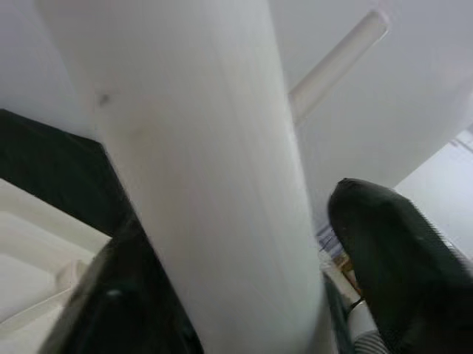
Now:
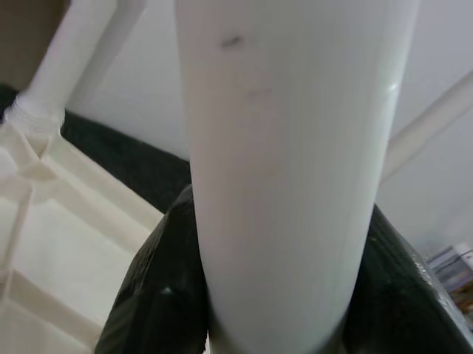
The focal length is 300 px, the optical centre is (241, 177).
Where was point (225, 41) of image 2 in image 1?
moved
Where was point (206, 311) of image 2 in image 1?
on the gripper
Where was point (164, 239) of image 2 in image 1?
on the gripper
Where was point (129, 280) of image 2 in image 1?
on the gripper
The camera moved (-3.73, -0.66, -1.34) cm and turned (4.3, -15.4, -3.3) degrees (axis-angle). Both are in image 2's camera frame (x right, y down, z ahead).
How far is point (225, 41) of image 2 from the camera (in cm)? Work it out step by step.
Match in image 1: it moved, so can't triangulate
Depth by eye ≈ 5.0 cm
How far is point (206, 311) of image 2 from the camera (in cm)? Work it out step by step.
Match in image 1: it moves with the camera, so can't triangulate
Depth by eye ≈ 6.2 cm
